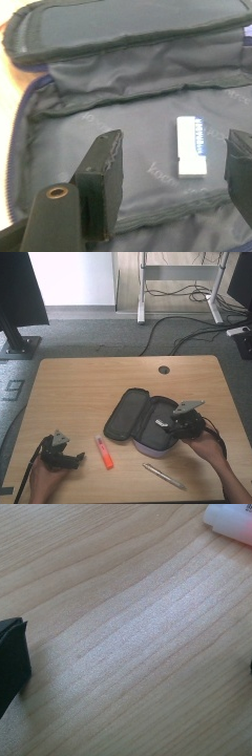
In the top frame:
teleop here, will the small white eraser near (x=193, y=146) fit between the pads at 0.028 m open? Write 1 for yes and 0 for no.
1

